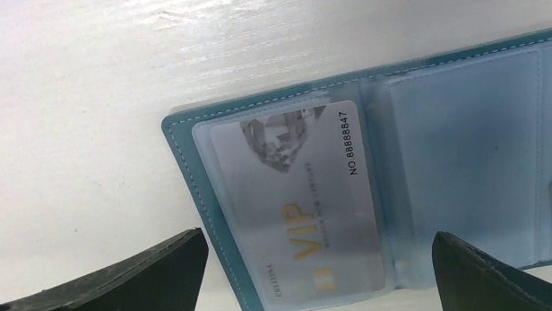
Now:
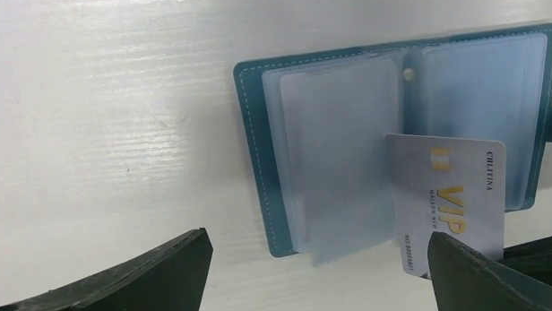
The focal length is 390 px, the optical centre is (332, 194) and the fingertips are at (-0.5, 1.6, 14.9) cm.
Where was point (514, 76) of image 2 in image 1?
[523, 101]
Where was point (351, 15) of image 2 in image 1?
[286, 46]
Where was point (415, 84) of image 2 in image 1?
[381, 123]
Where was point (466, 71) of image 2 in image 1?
[449, 100]
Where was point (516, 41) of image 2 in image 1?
[521, 55]
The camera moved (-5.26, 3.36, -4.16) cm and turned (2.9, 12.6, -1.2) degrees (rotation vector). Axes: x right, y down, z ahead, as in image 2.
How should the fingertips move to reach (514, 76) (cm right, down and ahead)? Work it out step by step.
Same point in image 1: (523, 101)
Lens distortion: small
Without the rotation = (523, 101) rotated by (-2.9, -12.6, 1.2) degrees = (426, 131)
Parallax in x = 426 − 514 = -88 px
Pixels from centre = 426 − 332 = 94 px
Depth = (focal length × move right − pixels from centre × move ahead) ÷ parallax = (390 × (-5.26) − 94 × (-4.16)) ÷ (-88) = (-2051.4 − (-391.04)) ÷ (-88) = -1660.36 ÷ (-88) = 18.9 cm
Right of the camera = (x − centre x) × depth ÷ focal length = (514 − 332) × 18.9 ÷ 390 = 8.8 cm
Down from the camera = (y − centre y) × depth ÷ focal length = (76 − 194) × 18.9 ÷ 390 = -5.7 cm
From the fingertips = (right, down, depth) − fingertips = (8.8, -5.7, 18.9) − (-0.5, 1.6, 14.9) = (9.3, -7.3, 4.0) cm
Between the fingers? no
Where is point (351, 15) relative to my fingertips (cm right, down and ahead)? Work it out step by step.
Same point in image 1: (286, 46)
Lens distortion: small
Without the rotation = (286, 46) rotated by (-2.9, -12.6, 1.2) degrees = (200, 60)
Parallax in x = 200 − 351 = -151 px
Pixels from centre = 200 − 332 = -132 px
Depth = (focal length × move right − pixels from centre × move ahead) ÷ parallax = (390 × (-5.26) − (-132) × (-4.16)) ÷ (-151) = (-2051.4 − 549.12) ÷ (-151) = -2600.52 ÷ (-151) = 17.2 cm
Right of the camera = (x − centre x) × depth ÷ focal length = (351 − 332) × 17.2 ÷ 390 = 0.8 cm
Down from the camera = (y − centre y) × depth ÷ focal length = (15 − 194) × 17.2 ÷ 390 = -7.9 cm
From the fingertips = (right, down, depth) − fingertips = (0.8, -7.9, 17.2) − (-0.5, 1.6, 14.9) = (1.3, -9.5, 2.3) cm
Between the fingers? no
